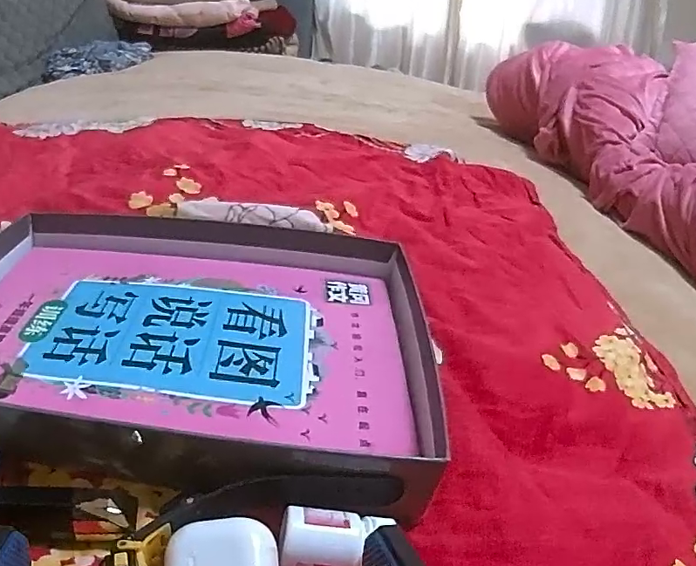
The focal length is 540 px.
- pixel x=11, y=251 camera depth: 36 centimetres.
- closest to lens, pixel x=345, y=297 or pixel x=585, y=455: Pixel x=585, y=455.
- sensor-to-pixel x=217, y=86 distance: 113 centimetres.
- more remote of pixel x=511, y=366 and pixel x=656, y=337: Pixel x=656, y=337.
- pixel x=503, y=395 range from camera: 32 centimetres.
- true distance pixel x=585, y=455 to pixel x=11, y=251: 43 centimetres.
